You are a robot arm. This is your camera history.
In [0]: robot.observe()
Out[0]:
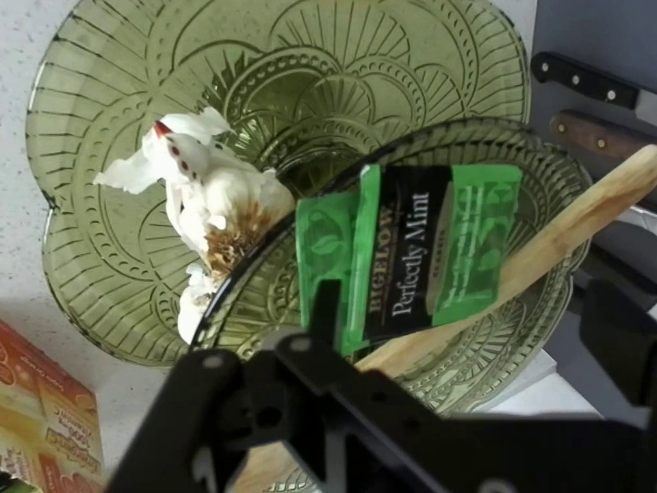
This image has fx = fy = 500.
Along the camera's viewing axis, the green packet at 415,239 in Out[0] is 17.9cm out.
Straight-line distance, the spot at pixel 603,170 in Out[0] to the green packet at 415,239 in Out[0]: 32.6cm.
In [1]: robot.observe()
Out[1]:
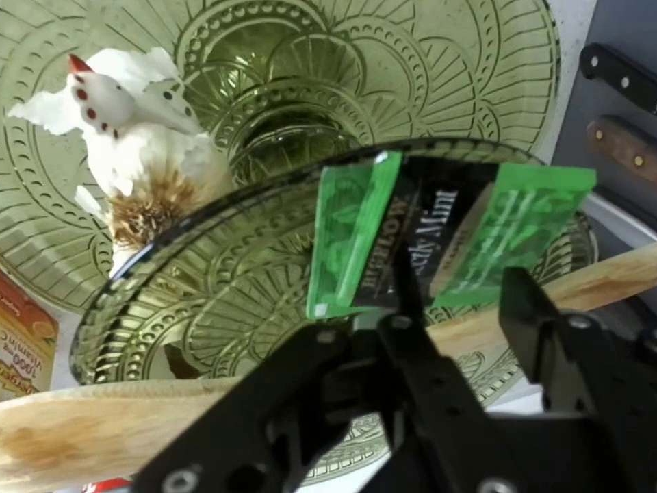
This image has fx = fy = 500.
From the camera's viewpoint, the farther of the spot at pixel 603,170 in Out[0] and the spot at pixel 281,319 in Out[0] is the spot at pixel 603,170 in Out[0].
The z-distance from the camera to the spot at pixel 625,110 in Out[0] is 38.4cm.
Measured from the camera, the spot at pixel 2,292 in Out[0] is 37.6cm away.
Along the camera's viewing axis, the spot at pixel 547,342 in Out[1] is 12.7cm out.
